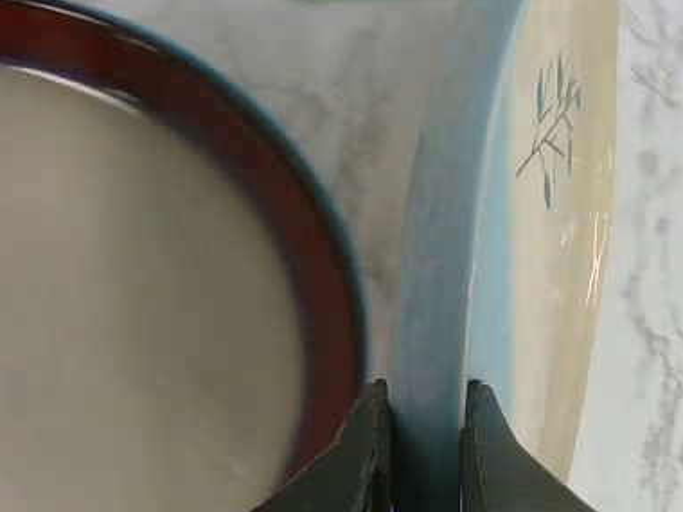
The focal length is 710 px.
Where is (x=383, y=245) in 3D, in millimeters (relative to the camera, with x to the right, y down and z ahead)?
(16, -4, 269)

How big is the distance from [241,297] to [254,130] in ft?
0.173

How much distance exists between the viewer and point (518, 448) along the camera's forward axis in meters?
0.102

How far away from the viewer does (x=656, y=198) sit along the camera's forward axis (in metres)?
0.319

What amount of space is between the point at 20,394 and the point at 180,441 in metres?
0.049

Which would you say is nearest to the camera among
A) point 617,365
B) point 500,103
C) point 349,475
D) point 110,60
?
point 349,475

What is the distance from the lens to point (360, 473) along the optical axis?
0.094 meters

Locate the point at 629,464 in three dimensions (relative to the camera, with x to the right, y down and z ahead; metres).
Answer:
(0.132, 0.095, 0.303)

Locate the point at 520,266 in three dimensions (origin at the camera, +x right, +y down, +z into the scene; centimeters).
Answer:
(5.0, 0.3, 19.4)

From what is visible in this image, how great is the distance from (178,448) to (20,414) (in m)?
0.047

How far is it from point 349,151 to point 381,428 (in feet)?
0.550

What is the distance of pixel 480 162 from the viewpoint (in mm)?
114

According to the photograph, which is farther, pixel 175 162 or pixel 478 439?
pixel 175 162

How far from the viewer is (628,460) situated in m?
0.302

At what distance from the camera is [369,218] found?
10.55 inches

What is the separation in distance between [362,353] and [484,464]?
13.5cm

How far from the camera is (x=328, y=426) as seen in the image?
22.7cm

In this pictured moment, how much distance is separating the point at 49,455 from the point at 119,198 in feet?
0.267

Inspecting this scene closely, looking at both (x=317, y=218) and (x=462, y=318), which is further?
(x=317, y=218)

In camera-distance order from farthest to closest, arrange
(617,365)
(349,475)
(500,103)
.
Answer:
(617,365) → (500,103) → (349,475)

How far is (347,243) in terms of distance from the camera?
0.237m

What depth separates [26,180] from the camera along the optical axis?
0.227 meters
